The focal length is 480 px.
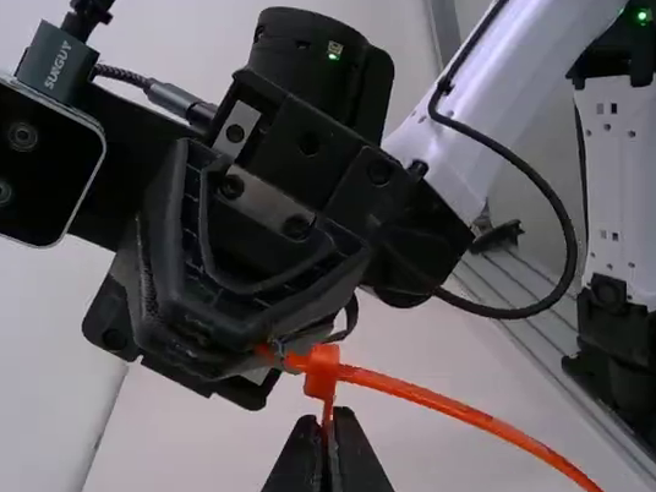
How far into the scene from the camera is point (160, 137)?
0.169m

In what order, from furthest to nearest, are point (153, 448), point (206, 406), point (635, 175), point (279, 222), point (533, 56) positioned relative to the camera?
point (206, 406)
point (153, 448)
point (635, 175)
point (533, 56)
point (279, 222)

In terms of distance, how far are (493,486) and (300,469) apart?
51.9cm

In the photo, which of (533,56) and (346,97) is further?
(533,56)

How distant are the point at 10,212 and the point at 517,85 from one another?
26.0 centimetres

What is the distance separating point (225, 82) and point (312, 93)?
0.681 metres

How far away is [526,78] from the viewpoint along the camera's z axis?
11.10 inches

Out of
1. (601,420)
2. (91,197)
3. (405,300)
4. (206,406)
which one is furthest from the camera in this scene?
(206,406)

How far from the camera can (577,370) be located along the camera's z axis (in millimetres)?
555

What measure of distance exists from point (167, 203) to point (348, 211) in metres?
0.060

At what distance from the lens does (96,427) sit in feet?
2.604

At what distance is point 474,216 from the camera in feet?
0.900

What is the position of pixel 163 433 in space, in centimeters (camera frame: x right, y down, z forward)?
(-26.1, 29.7, 74.0)

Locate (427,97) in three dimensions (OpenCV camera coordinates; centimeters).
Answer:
(6.1, -9.1, 29.5)

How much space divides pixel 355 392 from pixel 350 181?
59.1 cm

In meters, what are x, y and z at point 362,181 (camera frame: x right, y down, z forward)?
(0.011, -0.021, 0.158)

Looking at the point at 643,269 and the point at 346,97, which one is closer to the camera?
the point at 346,97

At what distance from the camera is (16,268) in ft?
2.444

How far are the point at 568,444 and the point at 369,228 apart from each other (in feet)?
1.611

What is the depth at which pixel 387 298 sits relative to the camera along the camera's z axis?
0.257m

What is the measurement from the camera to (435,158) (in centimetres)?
26.0

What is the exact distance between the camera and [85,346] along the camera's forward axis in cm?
86.0

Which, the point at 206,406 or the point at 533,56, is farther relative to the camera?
the point at 206,406
